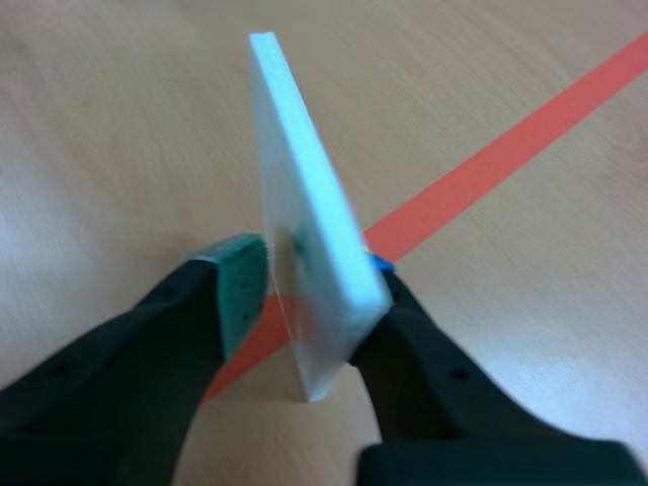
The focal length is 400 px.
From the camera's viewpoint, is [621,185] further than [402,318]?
Yes

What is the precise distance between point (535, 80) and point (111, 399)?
0.864 ft

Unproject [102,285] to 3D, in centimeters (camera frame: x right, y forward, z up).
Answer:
(-9.9, 17.0, -1.9)

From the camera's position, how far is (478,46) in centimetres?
24.7

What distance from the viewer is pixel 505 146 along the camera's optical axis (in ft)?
0.697

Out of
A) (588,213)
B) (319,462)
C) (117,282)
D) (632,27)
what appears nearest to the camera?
(319,462)

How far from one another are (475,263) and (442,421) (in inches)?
5.22

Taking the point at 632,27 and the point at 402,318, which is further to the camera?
the point at 632,27

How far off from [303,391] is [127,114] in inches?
6.71

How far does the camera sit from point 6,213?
18.3 cm

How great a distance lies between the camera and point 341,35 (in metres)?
0.245

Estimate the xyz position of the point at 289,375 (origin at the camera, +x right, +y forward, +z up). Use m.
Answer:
(-0.016, 0.158, -0.054)

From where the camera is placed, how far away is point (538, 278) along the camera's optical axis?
180 millimetres

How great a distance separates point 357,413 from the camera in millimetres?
153

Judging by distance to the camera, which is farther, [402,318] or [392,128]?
[392,128]

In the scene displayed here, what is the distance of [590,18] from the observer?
0.864 ft

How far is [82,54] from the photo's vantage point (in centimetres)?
22.9

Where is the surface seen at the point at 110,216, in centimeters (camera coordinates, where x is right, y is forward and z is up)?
(-10.3, 18.5, 1.2)

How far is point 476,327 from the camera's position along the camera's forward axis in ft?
0.555

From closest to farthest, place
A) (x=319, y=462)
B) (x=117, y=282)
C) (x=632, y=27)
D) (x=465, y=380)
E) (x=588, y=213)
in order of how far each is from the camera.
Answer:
(x=465, y=380) → (x=319, y=462) → (x=117, y=282) → (x=588, y=213) → (x=632, y=27)

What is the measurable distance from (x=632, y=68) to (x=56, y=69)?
0.346 metres

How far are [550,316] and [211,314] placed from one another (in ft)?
0.480

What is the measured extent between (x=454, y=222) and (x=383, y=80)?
0.097 metres
